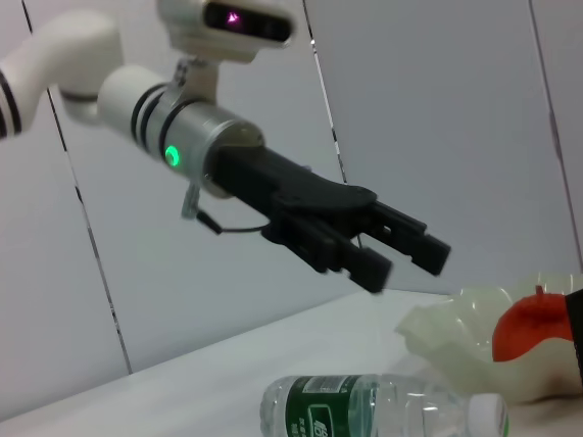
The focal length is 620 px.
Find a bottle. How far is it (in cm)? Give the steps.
Pixel: (380, 419)
Edge pixels: (260, 420), (507, 420)
Apparent size = 507 - 260 = 247 px
Actual size ~ 17.7 cm
Distance from the camera = focal length * actual size / apparent size = 620 * 17.7 / 247 = 44.4 cm
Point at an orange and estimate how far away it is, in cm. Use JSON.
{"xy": [532, 328], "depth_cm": 48.8}
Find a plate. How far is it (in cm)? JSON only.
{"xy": [451, 328], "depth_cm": 60.4}
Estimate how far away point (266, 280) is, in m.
0.96
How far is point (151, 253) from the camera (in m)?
0.90
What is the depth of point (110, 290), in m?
0.88
